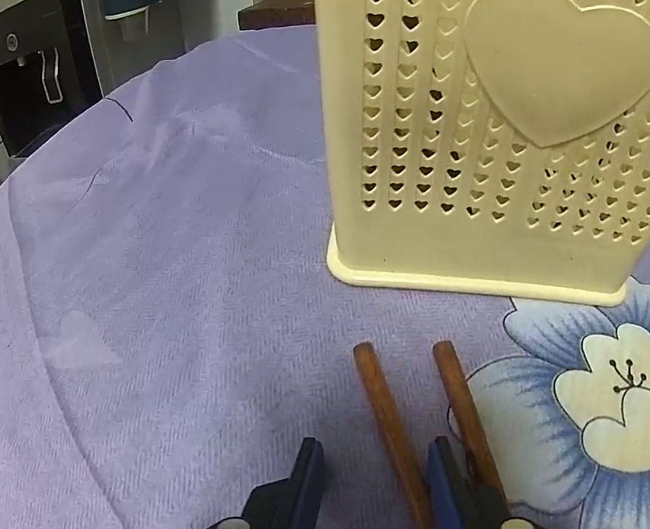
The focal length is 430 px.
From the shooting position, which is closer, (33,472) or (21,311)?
(33,472)

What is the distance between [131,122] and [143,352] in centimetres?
21.4

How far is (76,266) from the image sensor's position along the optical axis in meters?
0.190

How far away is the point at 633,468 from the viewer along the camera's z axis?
0.347 ft

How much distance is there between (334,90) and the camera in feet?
0.379

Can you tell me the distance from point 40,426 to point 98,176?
165mm

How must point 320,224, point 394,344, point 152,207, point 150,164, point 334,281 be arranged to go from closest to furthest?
point 394,344 → point 334,281 → point 320,224 → point 152,207 → point 150,164

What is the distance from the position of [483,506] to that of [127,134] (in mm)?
306

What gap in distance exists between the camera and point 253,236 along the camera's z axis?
0.192 m

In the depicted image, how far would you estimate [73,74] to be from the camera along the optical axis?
0.545 m

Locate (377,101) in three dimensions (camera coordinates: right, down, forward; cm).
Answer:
(1.4, -4.6, 11.5)

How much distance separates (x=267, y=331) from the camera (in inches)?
6.13

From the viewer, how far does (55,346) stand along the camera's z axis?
158 millimetres

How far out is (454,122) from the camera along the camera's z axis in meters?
0.116

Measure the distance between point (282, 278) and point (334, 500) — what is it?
0.295 ft

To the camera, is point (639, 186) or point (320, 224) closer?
point (639, 186)

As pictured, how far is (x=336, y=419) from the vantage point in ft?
0.427

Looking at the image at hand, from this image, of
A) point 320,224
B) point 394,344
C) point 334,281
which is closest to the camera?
point 394,344

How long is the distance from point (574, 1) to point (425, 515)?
0.478 ft

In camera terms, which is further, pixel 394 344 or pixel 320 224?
pixel 320 224

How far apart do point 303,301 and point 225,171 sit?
0.342 feet

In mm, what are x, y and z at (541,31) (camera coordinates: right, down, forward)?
(51, -62, 88)

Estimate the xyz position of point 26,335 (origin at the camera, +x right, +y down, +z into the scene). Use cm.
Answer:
(-14.0, 2.5, 16.3)
